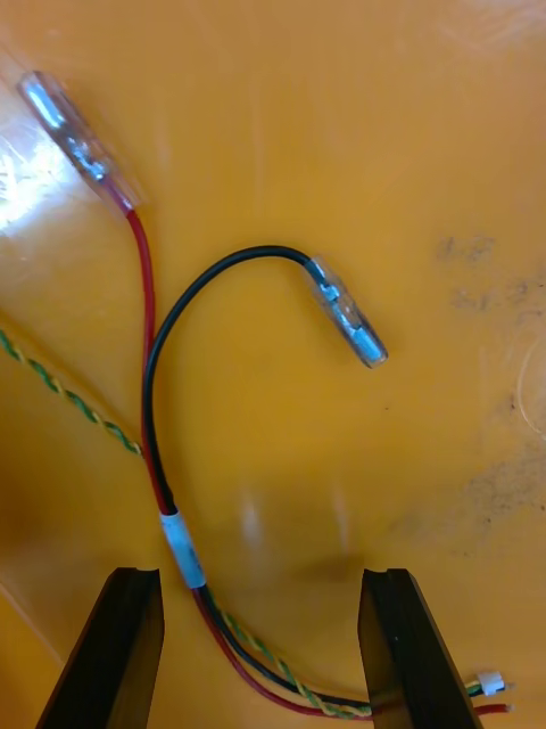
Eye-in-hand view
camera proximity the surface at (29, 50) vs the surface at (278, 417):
the surface at (29, 50)
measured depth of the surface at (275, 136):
73 millimetres
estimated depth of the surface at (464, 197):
75 millimetres
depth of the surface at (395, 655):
79 millimetres
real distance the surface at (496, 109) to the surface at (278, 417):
65 millimetres
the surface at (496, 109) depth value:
70 millimetres
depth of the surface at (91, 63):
70 millimetres
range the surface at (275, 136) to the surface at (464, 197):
33 millimetres
